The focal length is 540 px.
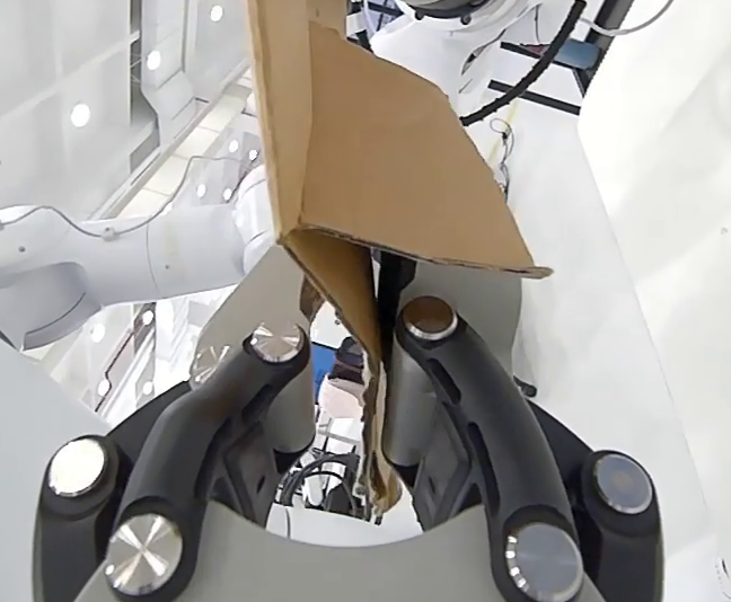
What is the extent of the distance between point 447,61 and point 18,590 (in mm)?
394

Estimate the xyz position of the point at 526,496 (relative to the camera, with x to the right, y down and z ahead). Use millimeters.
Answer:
(18, 24, 70)

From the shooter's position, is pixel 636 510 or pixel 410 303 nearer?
pixel 636 510

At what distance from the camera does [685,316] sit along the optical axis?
0.365 m

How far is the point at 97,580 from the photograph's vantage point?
6.6cm

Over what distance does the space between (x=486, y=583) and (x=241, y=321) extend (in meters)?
0.056

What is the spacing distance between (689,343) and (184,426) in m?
0.360

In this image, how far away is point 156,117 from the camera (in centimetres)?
524.7

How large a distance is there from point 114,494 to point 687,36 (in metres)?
0.525

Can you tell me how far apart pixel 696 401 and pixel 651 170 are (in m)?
0.208

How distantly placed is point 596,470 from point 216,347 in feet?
0.201

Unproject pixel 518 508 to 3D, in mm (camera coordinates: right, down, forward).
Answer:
(17, 24, 69)

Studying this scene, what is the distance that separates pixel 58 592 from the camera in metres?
0.068

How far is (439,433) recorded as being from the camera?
8.9cm

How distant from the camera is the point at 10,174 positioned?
3998 mm

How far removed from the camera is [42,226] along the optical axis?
517 millimetres

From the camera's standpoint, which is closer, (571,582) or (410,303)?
(571,582)

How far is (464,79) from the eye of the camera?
1.082 ft

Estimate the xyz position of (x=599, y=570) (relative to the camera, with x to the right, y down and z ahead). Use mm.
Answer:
(27, 32, 70)

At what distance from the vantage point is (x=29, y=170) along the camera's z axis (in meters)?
4.139
